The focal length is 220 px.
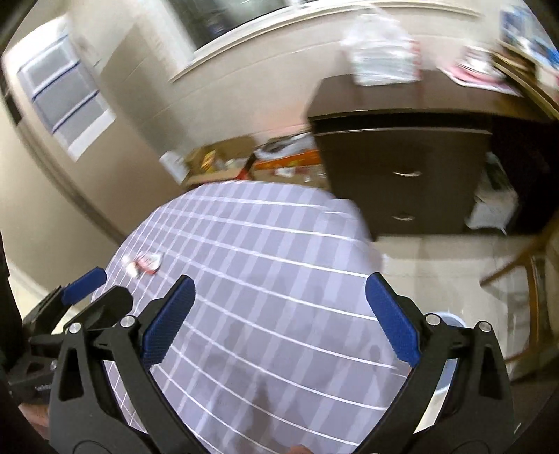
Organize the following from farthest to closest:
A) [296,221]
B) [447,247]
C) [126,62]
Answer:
1. [126,62]
2. [447,247]
3. [296,221]

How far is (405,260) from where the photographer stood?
0.814 metres

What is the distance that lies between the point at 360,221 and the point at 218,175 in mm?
1077

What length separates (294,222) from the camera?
25.8cm

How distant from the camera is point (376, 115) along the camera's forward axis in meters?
0.504

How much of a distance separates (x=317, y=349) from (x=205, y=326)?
0.419ft

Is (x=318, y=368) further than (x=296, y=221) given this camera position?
No

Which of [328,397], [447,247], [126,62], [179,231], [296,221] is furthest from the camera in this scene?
[126,62]

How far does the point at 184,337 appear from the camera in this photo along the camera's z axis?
8.17 inches

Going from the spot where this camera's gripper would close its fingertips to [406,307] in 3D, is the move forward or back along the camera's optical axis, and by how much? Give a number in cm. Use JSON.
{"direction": "back", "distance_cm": 5.5}

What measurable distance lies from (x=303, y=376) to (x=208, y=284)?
15.8cm

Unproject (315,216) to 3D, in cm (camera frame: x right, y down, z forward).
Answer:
(4.1, 0.1, 25.2)

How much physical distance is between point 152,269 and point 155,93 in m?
1.350

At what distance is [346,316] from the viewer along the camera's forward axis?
16.9 centimetres

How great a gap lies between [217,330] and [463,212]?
885 millimetres

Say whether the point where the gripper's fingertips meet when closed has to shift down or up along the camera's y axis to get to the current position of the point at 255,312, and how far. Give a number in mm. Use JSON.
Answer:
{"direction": "down", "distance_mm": 62}

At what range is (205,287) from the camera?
0.246 m

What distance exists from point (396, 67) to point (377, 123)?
0.253 metres

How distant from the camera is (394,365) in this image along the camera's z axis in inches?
4.93

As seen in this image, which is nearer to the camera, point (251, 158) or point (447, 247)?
point (447, 247)

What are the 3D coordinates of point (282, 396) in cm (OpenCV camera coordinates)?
(0.1, 15.7, 13.8)

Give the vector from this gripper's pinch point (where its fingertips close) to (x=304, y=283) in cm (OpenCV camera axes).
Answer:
(2.2, 3.0, 7.5)

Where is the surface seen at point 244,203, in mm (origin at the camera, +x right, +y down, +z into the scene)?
(-53, -17, 316)

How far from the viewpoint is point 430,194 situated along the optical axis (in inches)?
24.44

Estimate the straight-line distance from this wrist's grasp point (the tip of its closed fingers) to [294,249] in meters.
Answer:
0.106

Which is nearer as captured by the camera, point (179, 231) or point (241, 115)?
point (179, 231)

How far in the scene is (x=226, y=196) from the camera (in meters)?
0.347
